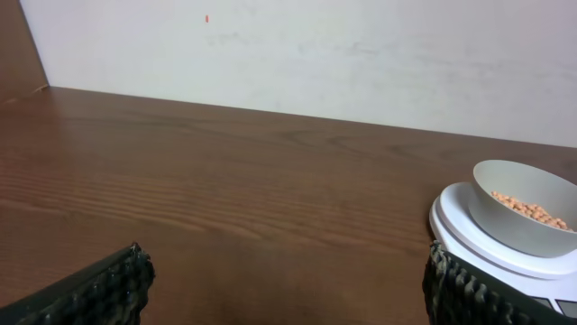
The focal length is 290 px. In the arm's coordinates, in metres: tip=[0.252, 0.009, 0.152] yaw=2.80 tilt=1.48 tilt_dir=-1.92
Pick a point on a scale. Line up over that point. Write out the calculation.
Scale: at (542, 276)
Going straight down, the gripper lands: below the picture
Error right in the picture ≈ 0.252 m
Error up in the picture ≈ 0.116 m
Picture right, in the arm's axes = (cos(yaw), sin(yaw)) = (cos(2.80), sin(2.80)) = (-0.942, 0.335)
Picture up, in the arm's axes = (-sin(yaw), cos(yaw)) = (-0.335, -0.942)
Move = error right · picture right + error up · picture up = 0.252 · (-0.942, 0.335) + 0.116 · (-0.335, -0.942) = (-0.276, -0.025) m
Target = tip + move = (0.252, 0.009) + (-0.276, -0.025) = (-0.024, -0.016) m
Length of the move = √((-0.276)² + (-0.025)²) = 0.277 m
Already lined up (within 0.02 m)? 0.277 ≥ 0.02, so no
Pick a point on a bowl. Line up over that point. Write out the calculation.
Bowl: at (519, 181)
Going straight down, the gripper lands: below the picture
Error right in the picture ≈ 0.278 m
Error up in the picture ≈ 0.218 m
Picture right, in the arm's axes = (cos(yaw), sin(yaw)) = (cos(2.80), sin(2.80)) = (-0.942, 0.335)
Picture up, in the arm's axes = (-sin(yaw), cos(yaw)) = (-0.335, -0.942)
Move = error right · picture right + error up · picture up = 0.278 · (-0.942, 0.335) + 0.218 · (-0.335, -0.942) = (-0.335, -0.112) m
Target = tip + move = (0.252, 0.009) + (-0.335, -0.112) = (-0.083, -0.103) m
Length of the move = √((-0.335)² + (-0.112)²) = 0.353 m
Already lined up (within 0.02 m)? 0.353 ≥ 0.02, so no
